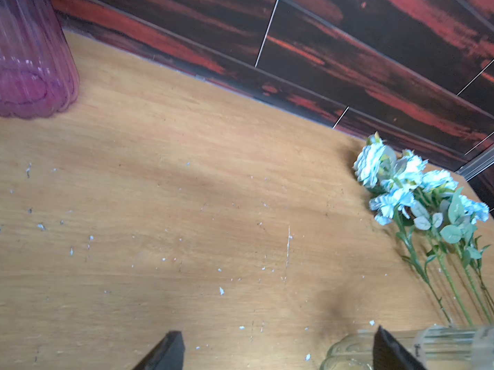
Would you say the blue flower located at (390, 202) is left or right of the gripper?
right

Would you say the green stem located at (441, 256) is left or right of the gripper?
right

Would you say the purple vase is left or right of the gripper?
left

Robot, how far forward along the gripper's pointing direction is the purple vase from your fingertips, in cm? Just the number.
18.6

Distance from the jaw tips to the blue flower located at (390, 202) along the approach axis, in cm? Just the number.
28.2

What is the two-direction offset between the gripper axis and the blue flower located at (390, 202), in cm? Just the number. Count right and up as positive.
(19.2, -7.5)

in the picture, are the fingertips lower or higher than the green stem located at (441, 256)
lower

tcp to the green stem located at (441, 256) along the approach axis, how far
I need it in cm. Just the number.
27.0

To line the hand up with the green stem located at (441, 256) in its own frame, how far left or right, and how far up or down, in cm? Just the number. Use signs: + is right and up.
(29.8, -16.7)

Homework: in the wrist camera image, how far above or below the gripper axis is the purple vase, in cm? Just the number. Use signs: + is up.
10.6

